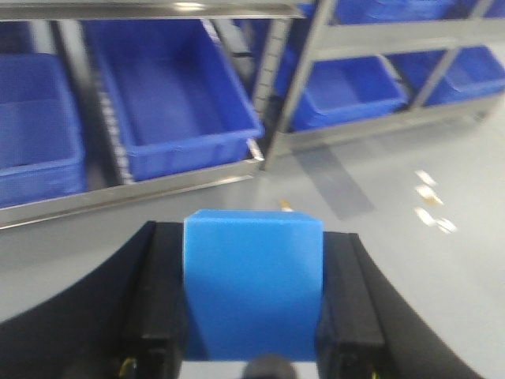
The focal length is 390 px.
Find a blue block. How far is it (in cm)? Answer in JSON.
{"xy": [253, 262], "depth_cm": 9.6}
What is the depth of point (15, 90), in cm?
134.3
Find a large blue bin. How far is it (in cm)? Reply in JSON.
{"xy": [346, 90], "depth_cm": 145.2}
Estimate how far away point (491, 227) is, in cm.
110.9
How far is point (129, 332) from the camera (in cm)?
8.1
